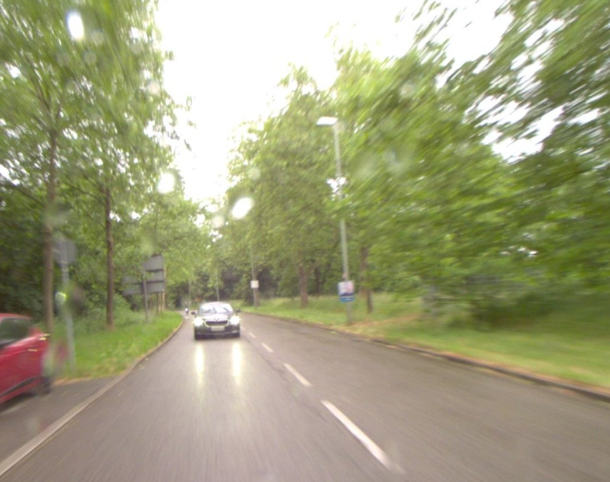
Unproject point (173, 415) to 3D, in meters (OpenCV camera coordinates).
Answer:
(-1.95, 2.54, 7.35)

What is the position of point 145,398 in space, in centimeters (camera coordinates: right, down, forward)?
(-279, 270, 863)

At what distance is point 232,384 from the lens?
9917mm

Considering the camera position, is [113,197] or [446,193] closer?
[446,193]

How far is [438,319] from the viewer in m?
18.1

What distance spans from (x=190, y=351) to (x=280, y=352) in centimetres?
372

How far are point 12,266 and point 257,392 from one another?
23332 millimetres

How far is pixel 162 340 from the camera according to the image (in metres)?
19.1

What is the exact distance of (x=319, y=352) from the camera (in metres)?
14.6

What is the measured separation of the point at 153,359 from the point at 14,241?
13636 millimetres

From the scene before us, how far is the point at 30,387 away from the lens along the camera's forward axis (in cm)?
754

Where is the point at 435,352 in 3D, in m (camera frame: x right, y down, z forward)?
(2.93, 2.67, 12.94)

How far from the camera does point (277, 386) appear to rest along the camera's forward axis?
9.33 m

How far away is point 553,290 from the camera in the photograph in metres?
15.7

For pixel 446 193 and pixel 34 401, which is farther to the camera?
pixel 446 193

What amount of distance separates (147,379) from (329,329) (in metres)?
13.3

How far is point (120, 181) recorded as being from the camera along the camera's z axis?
2142 centimetres

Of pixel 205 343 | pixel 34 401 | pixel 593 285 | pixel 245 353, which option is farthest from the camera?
pixel 205 343

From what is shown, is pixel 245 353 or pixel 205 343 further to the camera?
pixel 205 343

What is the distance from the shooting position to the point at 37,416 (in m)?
7.12

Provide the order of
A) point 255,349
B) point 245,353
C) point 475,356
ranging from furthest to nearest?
point 255,349 > point 245,353 > point 475,356

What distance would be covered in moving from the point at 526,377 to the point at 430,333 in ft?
18.9

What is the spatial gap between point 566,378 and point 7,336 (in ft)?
27.5
